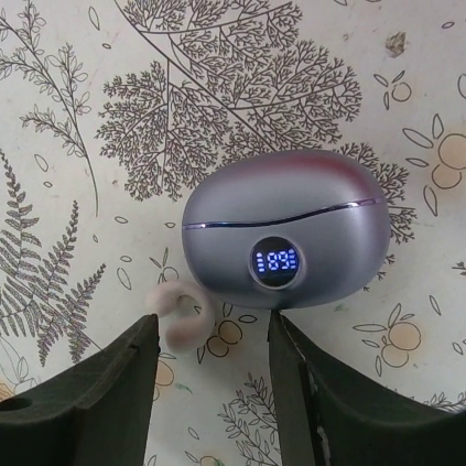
- Planning a pinch grasp: is the charging case narrower than the 0.034 m finger gap? Return a boolean.
- False
